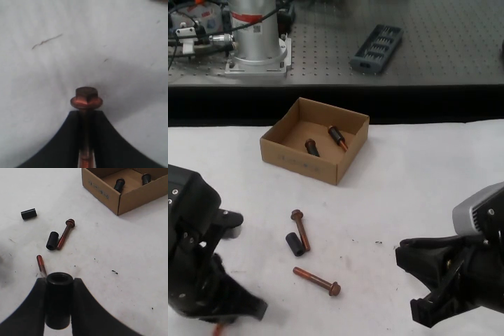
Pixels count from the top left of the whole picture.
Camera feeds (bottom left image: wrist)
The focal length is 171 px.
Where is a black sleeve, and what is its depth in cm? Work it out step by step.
Pixel: (59, 302)
Endpoints: (57, 329), (60, 272)
Apparent size = √((60 - 57)² + (329 - 272)²) = 57 px
Physical size ≈ 3.7 cm
Depth = focal length × physical size / apparent size = 171 × 3.7 / 57 = 11.1 cm
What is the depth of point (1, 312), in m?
0.256
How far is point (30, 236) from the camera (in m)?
0.354
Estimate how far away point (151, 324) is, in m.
0.217
